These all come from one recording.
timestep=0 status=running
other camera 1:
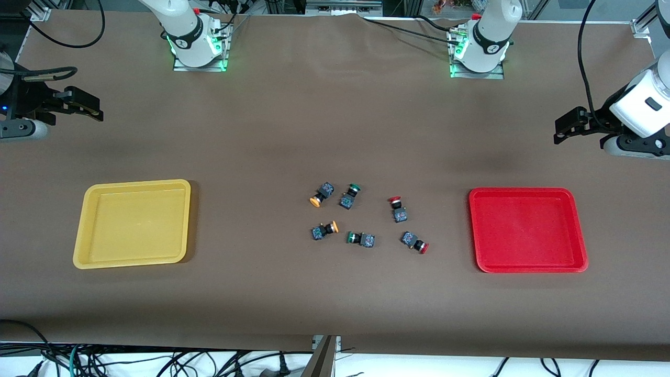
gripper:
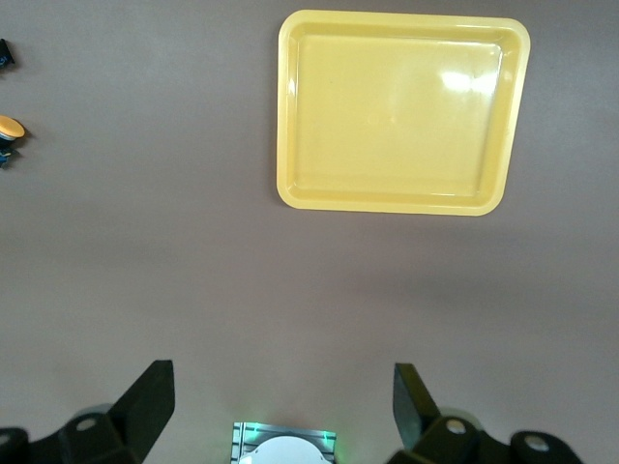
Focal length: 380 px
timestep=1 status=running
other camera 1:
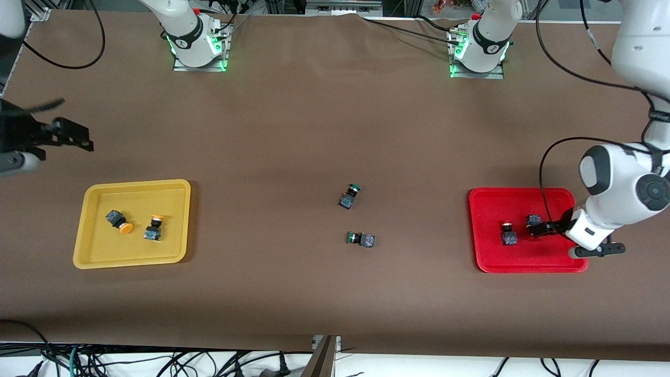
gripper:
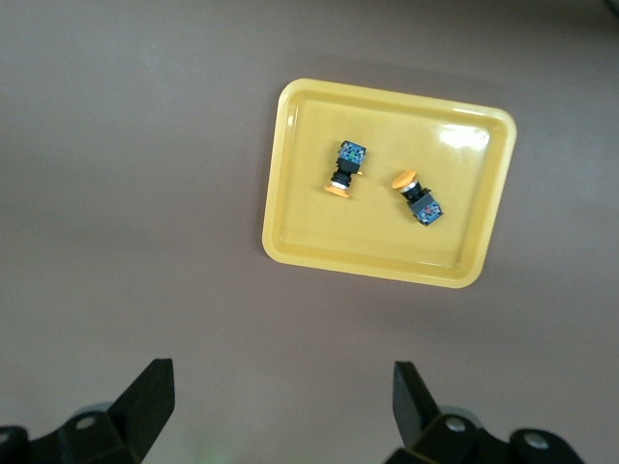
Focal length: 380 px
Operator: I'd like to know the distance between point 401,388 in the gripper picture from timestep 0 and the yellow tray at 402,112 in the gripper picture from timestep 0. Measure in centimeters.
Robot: About 48.0 centimeters.
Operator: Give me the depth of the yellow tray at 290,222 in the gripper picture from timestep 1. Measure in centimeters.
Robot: About 58.1 centimeters.
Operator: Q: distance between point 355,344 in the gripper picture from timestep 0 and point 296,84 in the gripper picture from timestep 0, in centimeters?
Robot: About 43.4 centimeters.
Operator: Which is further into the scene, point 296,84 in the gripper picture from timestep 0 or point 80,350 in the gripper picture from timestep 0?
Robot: Point 80,350 in the gripper picture from timestep 0.
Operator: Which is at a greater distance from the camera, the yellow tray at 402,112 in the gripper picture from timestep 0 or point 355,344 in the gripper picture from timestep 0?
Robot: Point 355,344 in the gripper picture from timestep 0.
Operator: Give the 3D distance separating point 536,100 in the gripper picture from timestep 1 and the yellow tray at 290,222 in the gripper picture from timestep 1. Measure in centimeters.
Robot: About 39.9 centimeters.
